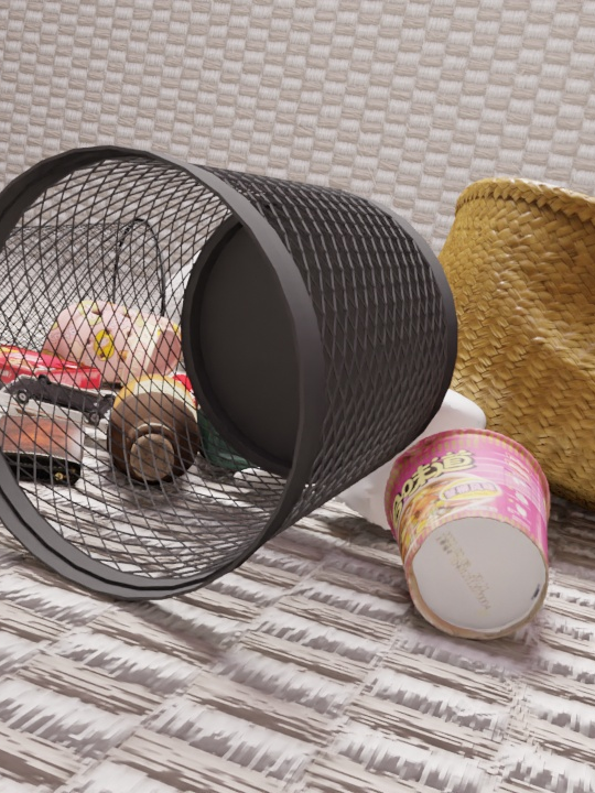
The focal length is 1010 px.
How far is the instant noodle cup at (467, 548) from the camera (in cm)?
56.4
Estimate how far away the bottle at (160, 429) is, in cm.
73.8
